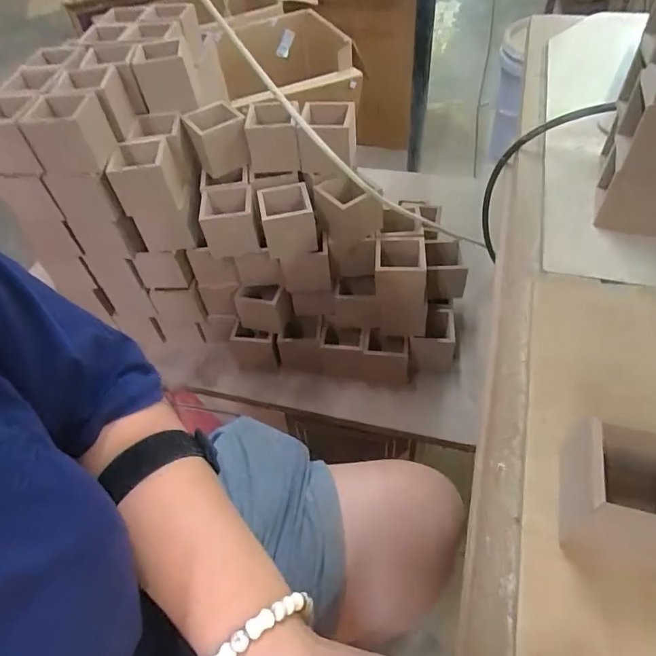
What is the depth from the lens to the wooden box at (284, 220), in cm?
59.3
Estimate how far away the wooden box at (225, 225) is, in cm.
60.1
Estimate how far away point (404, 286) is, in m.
0.597
